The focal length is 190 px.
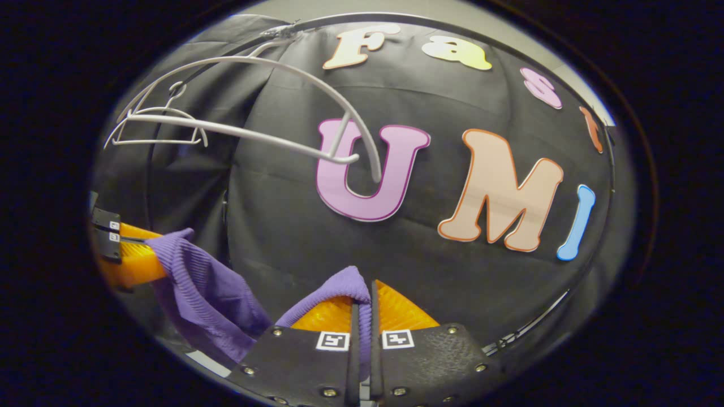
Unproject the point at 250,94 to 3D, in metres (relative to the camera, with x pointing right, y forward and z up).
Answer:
(-0.416, 0.440, 0.479)

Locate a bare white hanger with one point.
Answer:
(254, 133)

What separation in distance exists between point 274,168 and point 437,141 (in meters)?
0.474

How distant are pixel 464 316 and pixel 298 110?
891 mm

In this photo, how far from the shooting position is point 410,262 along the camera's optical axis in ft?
1.411

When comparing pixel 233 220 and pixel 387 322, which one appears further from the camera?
pixel 233 220

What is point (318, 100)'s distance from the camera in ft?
1.480

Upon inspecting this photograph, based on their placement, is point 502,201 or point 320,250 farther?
point 320,250

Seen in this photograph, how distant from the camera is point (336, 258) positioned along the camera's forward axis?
0.483m

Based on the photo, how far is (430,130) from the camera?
0.376m

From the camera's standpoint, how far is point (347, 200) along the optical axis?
466 mm

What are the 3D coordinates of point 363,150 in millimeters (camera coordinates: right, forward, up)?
(2, 439, 166)

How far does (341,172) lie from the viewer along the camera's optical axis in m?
0.466

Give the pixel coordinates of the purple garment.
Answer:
(208, 294)

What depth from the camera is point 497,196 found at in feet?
1.114

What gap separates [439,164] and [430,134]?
8.5cm

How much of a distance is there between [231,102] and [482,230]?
34.53 inches

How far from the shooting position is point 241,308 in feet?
0.418

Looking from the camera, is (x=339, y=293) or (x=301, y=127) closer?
(x=339, y=293)
